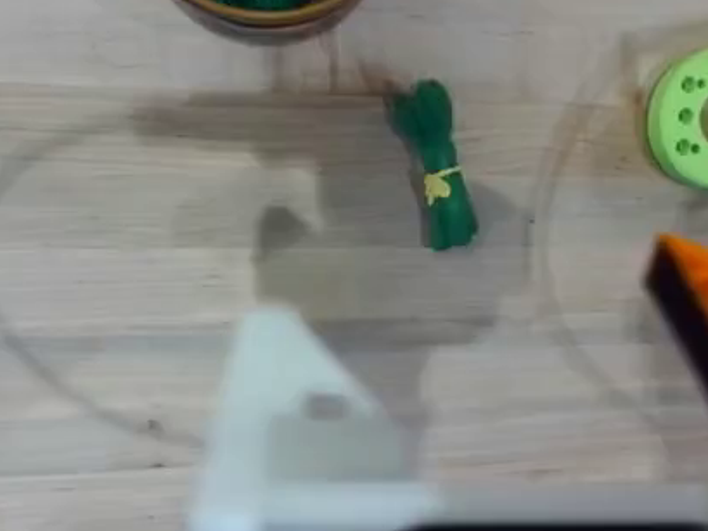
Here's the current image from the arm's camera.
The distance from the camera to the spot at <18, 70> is 370 millimetres.
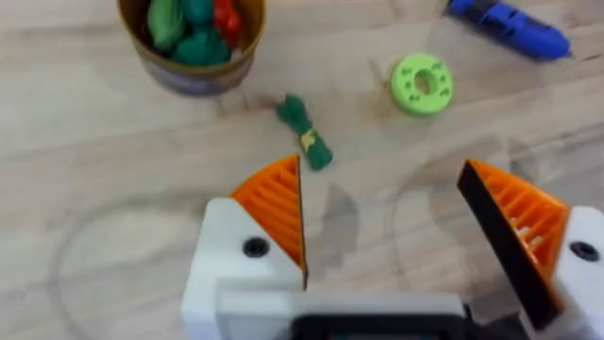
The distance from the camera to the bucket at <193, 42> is 363 millimetres.
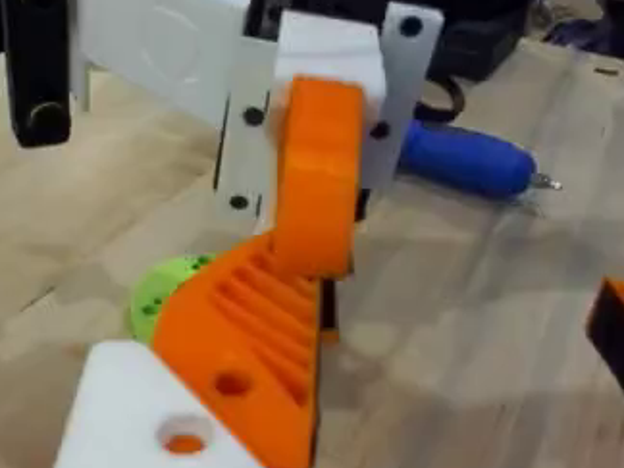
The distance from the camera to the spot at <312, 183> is 174 millimetres.
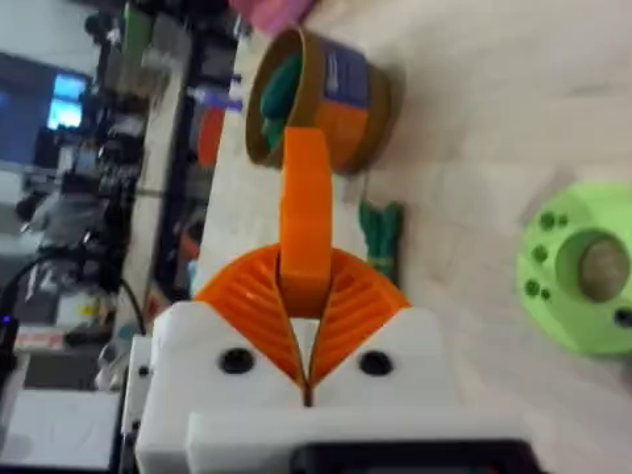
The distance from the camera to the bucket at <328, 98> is 411 millimetres.
